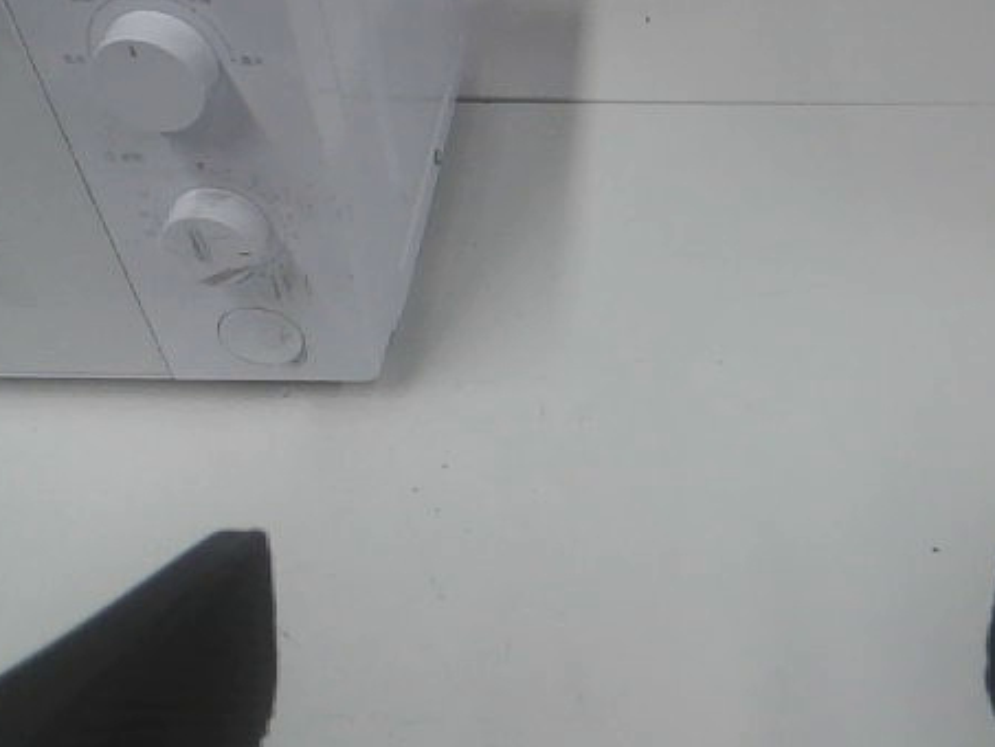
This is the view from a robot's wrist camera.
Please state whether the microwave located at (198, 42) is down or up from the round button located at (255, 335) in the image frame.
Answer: Up
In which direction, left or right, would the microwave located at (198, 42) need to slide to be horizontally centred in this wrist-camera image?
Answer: Right
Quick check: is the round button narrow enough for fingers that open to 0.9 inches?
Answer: No
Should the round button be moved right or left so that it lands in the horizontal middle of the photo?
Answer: Right
